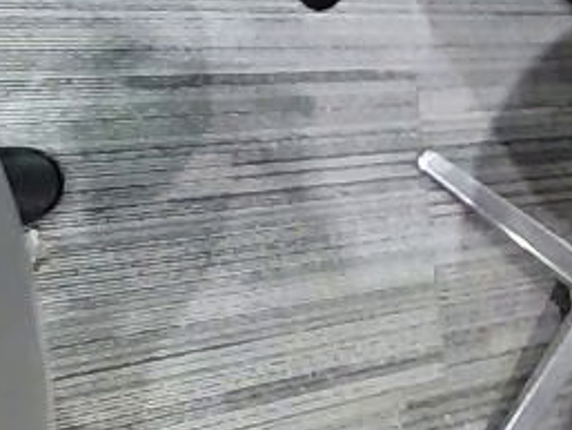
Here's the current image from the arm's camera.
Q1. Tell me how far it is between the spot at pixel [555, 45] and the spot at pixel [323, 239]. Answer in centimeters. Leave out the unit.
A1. 33.6

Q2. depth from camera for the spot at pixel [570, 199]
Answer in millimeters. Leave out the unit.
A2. 696

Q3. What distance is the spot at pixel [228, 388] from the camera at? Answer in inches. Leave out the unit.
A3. 24.0

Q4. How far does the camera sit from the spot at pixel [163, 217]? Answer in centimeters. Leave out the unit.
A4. 58.9

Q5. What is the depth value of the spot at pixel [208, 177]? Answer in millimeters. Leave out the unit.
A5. 598

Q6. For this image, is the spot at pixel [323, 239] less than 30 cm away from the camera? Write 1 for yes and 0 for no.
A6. 0

